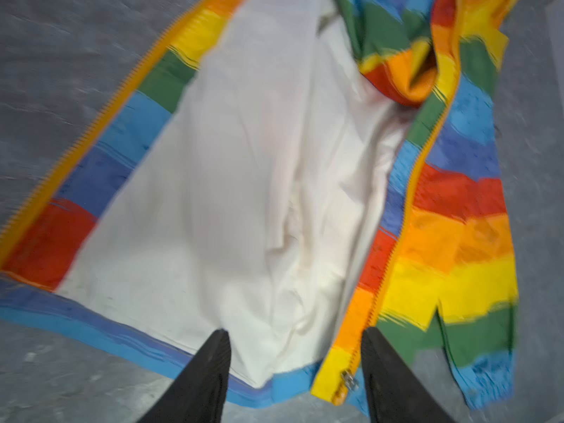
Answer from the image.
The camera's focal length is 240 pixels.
### Straight-line distance, the point at <18, 86> to the point at <244, 365>, in m? Answer in JSON.
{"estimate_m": 0.273}

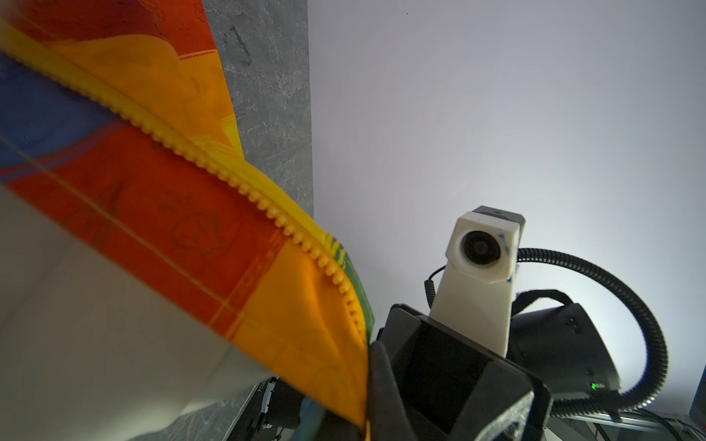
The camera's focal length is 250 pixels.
### Straight-line distance, the point at <596, 249> to the point at <459, 168>, in m? Answer in JSON.
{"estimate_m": 0.355}

